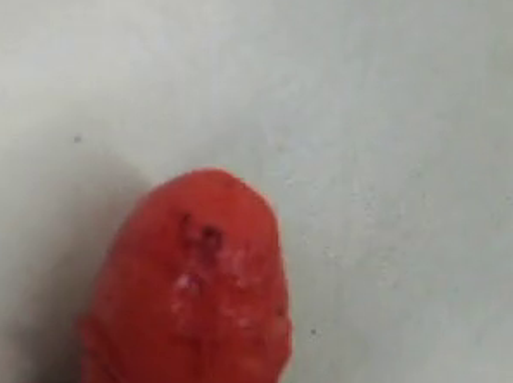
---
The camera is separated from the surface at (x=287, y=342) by 10.5 centimeters.
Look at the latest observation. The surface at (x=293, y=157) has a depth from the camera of 12.7 centimeters.
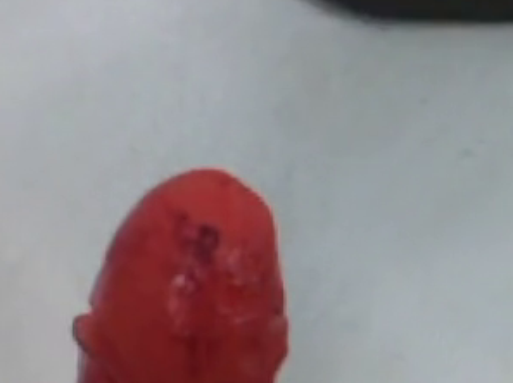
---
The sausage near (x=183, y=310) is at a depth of 9.7 centimeters.
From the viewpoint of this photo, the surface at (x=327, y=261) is 19.5 centimeters away.
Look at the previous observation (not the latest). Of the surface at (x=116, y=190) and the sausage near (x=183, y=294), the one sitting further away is the surface at (x=116, y=190).
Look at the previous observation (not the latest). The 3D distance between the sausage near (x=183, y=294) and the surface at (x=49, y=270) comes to 2.7 centimeters.
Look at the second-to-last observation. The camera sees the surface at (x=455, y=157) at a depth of 13.8 centimeters.
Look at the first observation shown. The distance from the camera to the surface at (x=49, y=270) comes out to 11.3 centimeters.
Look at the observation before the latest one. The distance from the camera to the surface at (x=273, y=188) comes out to 12.6 centimeters.
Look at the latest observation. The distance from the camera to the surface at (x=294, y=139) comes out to 19.0 centimeters.
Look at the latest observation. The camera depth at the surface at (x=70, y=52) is 16.8 centimeters.
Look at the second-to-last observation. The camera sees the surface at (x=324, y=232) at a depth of 13.0 centimeters.
